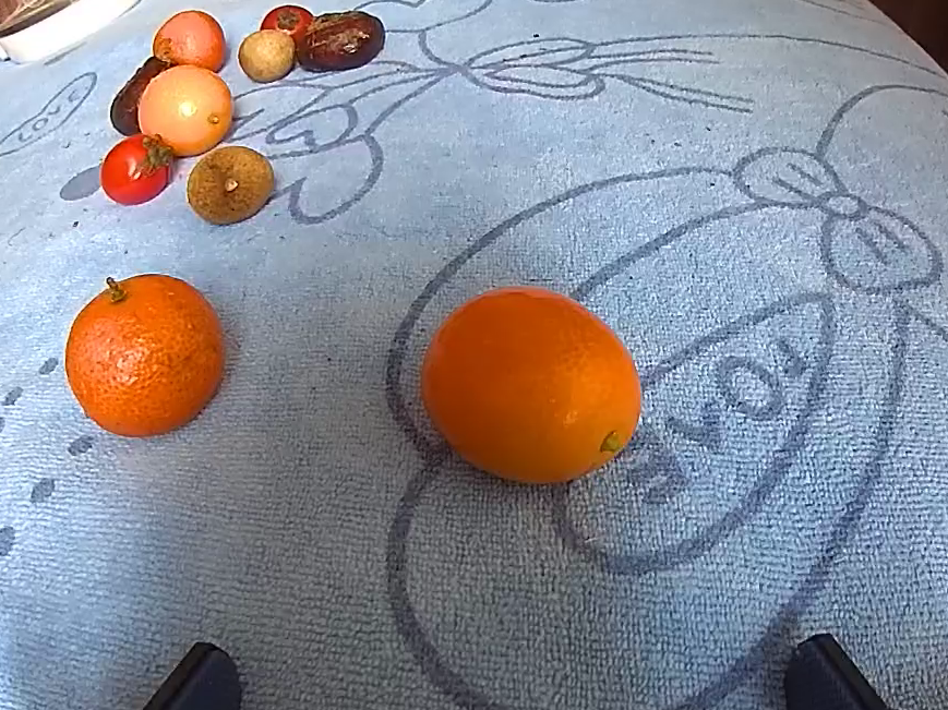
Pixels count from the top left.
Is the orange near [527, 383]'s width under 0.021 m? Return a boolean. False
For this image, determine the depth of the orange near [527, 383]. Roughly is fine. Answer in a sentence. In camera coordinates, the orange near [527, 383] has a depth of 0.11 m.
